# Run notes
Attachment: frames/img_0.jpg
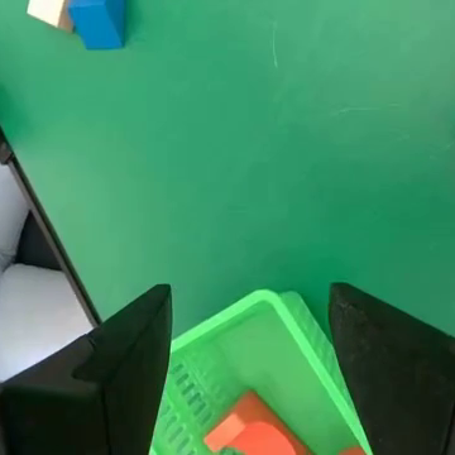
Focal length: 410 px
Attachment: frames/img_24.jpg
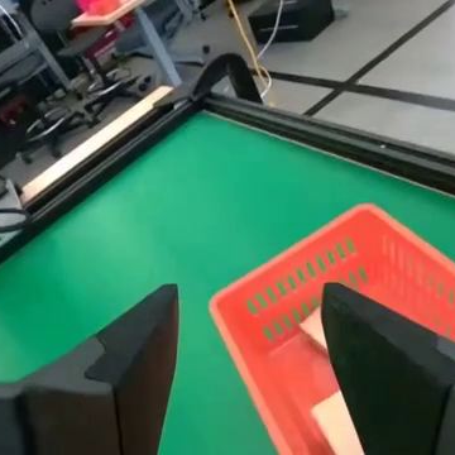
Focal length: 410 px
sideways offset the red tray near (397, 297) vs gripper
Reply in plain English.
10.0 centimeters to the right to line up with the red tray near (397, 297).
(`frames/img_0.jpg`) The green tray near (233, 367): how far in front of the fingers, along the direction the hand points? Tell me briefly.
9.9 centimeters or so.
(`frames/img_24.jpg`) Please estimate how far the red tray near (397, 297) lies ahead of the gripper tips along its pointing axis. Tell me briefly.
About 11.4 centimeters.
